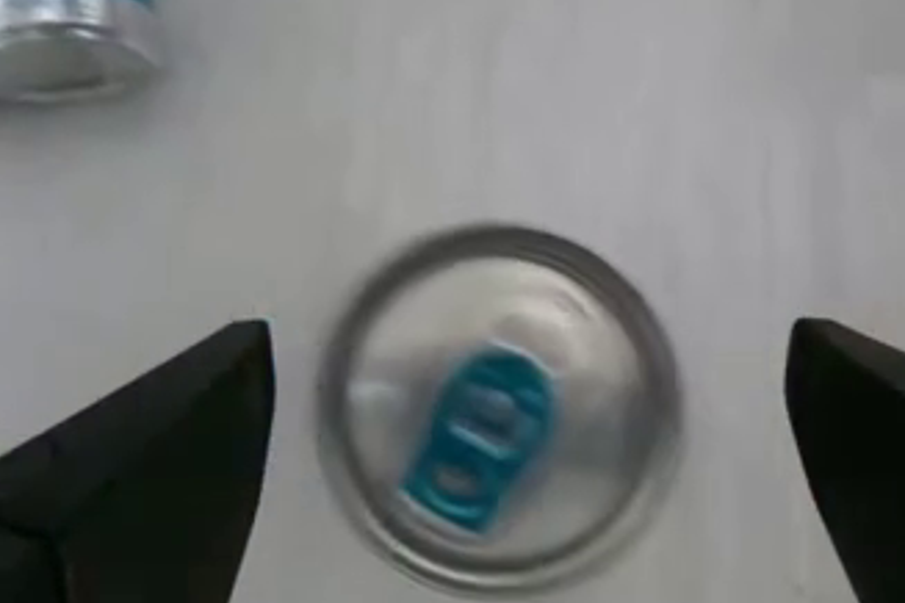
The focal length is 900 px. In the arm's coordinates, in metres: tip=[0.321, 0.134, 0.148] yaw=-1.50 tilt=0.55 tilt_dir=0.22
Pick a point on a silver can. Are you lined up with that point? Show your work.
Silver can: pixel (499, 388)
Spot straight below the gripper: (537, 381)
Error right in the image ≈ -0.005 m
Error up in the image ≈ -0.001 m
Image right, in the arm's axes = (cos(yaw), sin(yaw)) = (cos(-1.50), sin(-1.50)) = (0.071, -0.997)
Image up, in the arm's axes = (-sin(yaw), cos(yaw)) = (0.997, 0.071)
Move = error right × image right + error up × image up = -0.005 × (0.071, -0.997) + (-0.001) × (0.997, 0.071) = (-0.001, 0.005) m
Target = tip + move = (0.321, 0.134) + (-0.001, 0.005) = (0.320, 0.139) m
Distance to move = √((-0.001)² + 0.005²) = 0.005 m
Lined up (within 0.02 m)? 0.005 < 0.02, so yes
